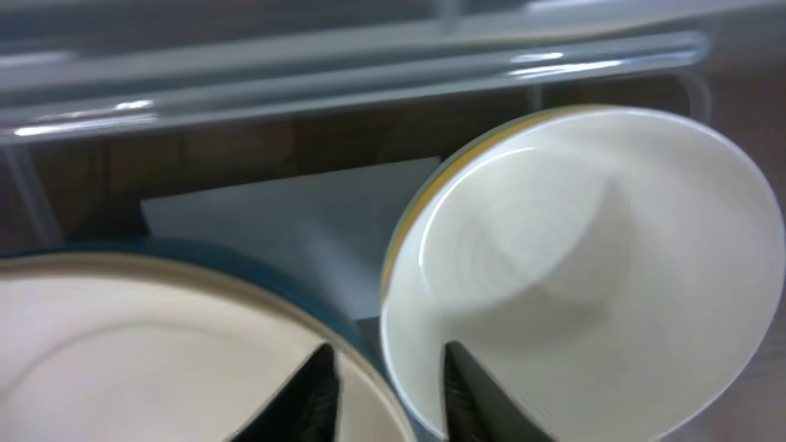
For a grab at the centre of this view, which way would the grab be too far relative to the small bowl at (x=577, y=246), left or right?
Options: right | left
left
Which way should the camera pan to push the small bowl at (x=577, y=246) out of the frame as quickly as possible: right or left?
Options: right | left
left
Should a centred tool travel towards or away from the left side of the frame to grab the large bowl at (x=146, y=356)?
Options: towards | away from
towards
